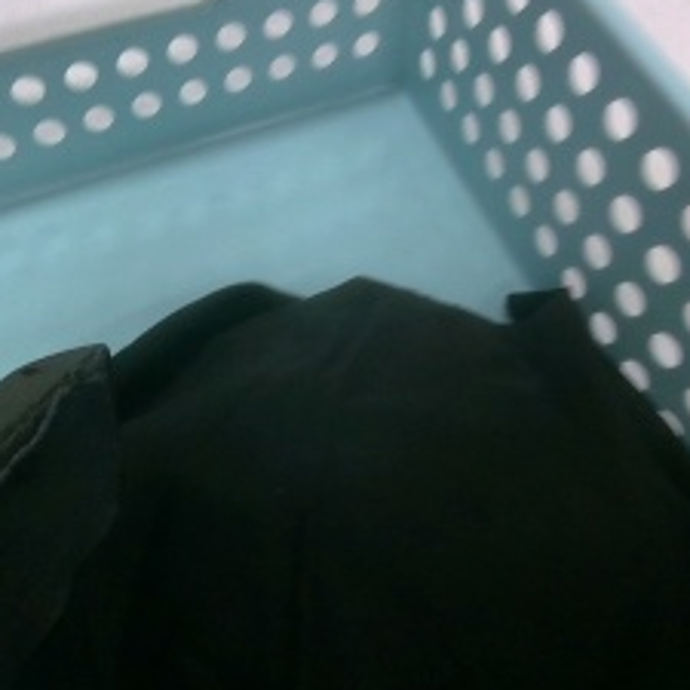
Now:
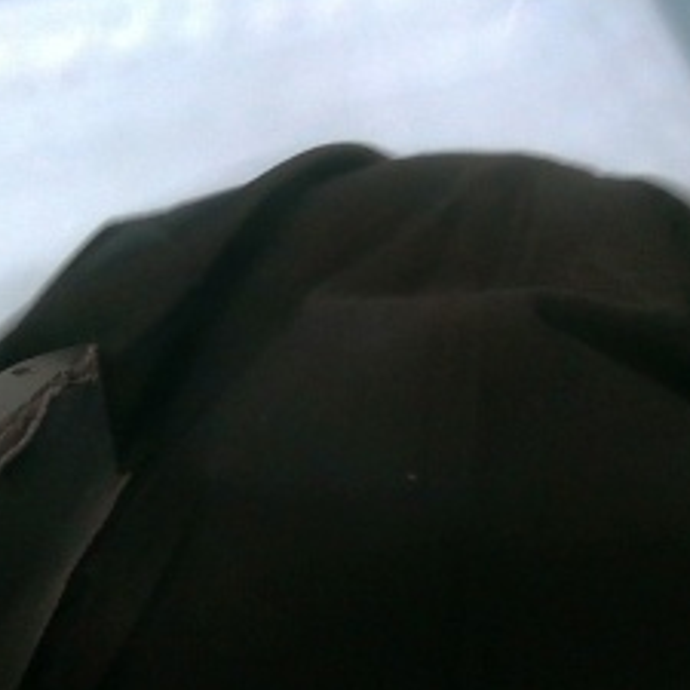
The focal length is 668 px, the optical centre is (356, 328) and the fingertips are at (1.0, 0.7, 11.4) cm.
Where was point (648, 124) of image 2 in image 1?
[459, 254]
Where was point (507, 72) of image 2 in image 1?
[364, 229]
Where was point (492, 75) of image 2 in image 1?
[354, 233]
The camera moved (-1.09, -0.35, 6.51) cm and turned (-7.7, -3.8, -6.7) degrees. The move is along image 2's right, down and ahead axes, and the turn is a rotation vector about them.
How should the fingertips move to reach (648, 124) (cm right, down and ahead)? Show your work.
Same point in image 1: (459, 254)
Lens distortion: small
Without the rotation = (459, 254) rotated by (7.7, 3.8, 6.7) degrees = (521, 176)
Disparity in x = 521 - 648 = -127 px
Pixels from centre = 521 - 356 = 165 px
Depth = (focal length * move right - pixels from centre * move ahead) / disparity = (668 * (-1.09) - 165 * 6.51) / (-127) = (-728.12 - 1074.15) / (-127) = -1802.27 / (-127) = 14.2 cm
Right of the camera = (x - centre x) * depth / focal length = (648 - 356) * 14.2 / 668 = 6.2 cm
Down from the camera = (y - centre y) * depth / focal length = (124 - 328) * 14.2 / 668 = -4.3 cm
Offset = (right, down, depth) - fingertips = (6.2, -4.3, 14.2) - (1.0, 0.7, 11.4) = (5.2, -5.0, 2.8) cm
Between the fingers? no
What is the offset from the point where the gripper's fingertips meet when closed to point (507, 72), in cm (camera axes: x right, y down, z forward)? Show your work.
Same point in image 1: (364, 229)
Lens distortion: small
Without the rotation = (364, 229) rotated by (7.7, 3.8, 6.7) degrees = (427, 139)
Disparity in x = 427 - 507 = -80 px
Pixels from centre = 427 - 356 = 71 px
Depth = (focal length * move right - pixels from centre * move ahead) / disparity = (668 * (-1.09) - 71 * 6.51) / (-80) = (-728.12 - 462.21) / (-80) = -1190.33 / (-80) = 14.9 cm
Right of the camera = (x - centre x) * depth / focal length = (507 - 356) * 14.9 / 668 = 3.4 cm
Down from the camera = (y - centre y) * depth / focal length = (72 - 328) * 14.9 / 668 = -5.7 cm
Offset = (right, down, depth) - fingertips = (3.4, -5.7, 14.9) - (1.0, 0.7, 11.4) = (2.4, -6.4, 3.5) cm
Between the fingers? no
